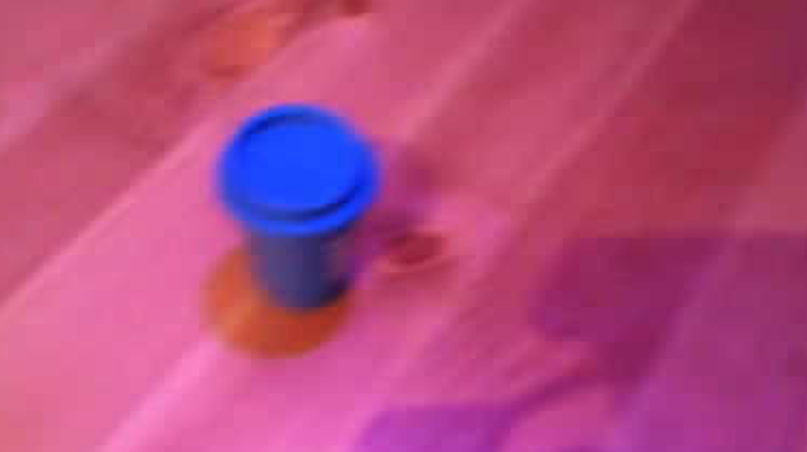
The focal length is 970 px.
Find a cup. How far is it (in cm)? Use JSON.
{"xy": [297, 171], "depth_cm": 21.1}
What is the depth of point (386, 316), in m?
0.238
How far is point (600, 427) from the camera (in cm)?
22.0
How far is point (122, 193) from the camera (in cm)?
26.1
